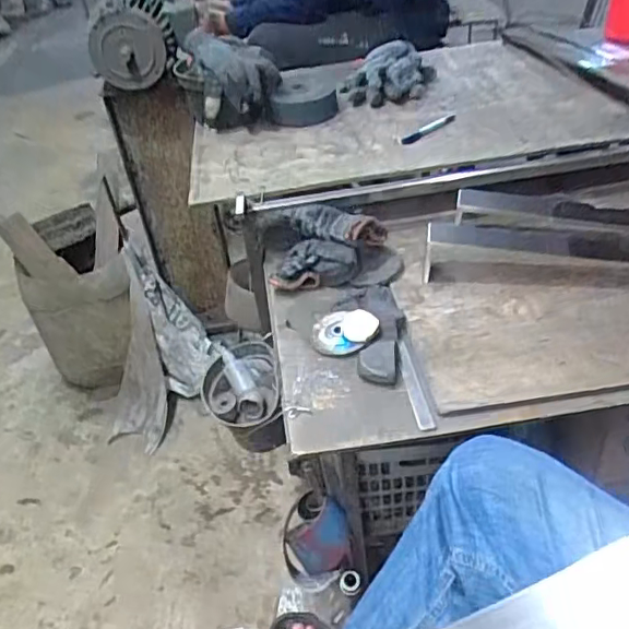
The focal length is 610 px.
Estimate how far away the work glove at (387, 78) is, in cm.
123.6
